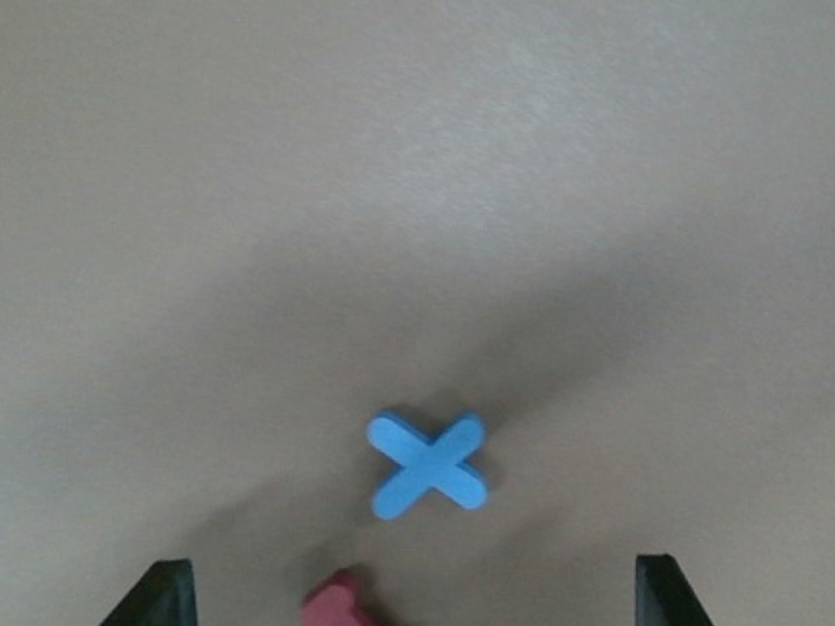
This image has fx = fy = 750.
The remaining forward travel before the fingers are even with the blue cross at (x=431, y=466) is 44 mm.
I need to move sideways to line up with the blue cross at (x=431, y=466), and the move is 2 mm to the right.
In the eye-in-hand camera, the up/down gap between the gripper's aim and the blue cross at (x=431, y=466) is 8 mm up.
